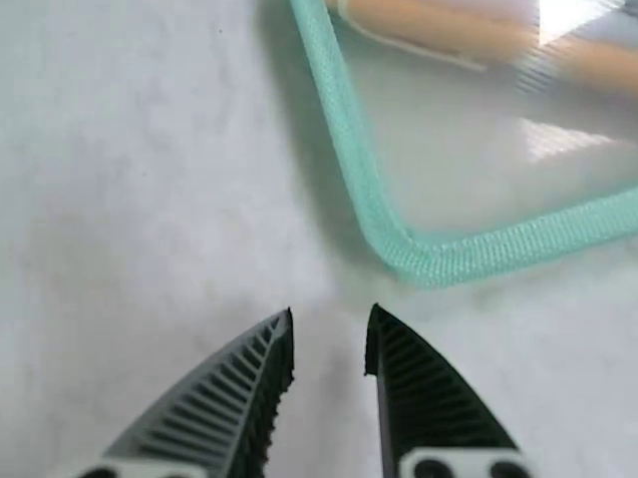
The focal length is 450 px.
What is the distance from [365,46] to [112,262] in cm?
11.5

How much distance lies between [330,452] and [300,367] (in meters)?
0.03

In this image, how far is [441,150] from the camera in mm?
146

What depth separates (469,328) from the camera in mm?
135

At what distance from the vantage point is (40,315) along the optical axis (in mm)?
159

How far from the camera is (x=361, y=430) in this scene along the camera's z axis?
0.14 metres

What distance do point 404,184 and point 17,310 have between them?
142 mm

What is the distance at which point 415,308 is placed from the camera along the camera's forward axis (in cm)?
13.9

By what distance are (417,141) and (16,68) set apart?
0.525 feet

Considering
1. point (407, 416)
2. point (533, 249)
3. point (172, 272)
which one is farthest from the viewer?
point (172, 272)

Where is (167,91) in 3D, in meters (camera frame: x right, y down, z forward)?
(-0.056, -0.054, 0.167)

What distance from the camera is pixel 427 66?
15.2 cm

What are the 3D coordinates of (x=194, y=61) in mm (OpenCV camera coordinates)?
(-46, -65, 168)

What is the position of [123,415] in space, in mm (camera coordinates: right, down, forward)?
(-64, 58, 149)

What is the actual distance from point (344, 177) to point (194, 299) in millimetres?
64

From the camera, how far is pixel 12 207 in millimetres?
169

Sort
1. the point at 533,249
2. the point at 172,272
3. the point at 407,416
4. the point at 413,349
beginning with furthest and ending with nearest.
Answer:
the point at 172,272 > the point at 533,249 > the point at 413,349 > the point at 407,416

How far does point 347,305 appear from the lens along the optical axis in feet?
0.47

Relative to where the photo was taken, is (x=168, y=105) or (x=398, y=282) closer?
(x=398, y=282)

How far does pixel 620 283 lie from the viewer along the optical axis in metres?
0.13

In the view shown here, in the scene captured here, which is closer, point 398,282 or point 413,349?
point 413,349

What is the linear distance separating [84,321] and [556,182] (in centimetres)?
16.1

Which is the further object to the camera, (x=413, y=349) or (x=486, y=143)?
(x=486, y=143)
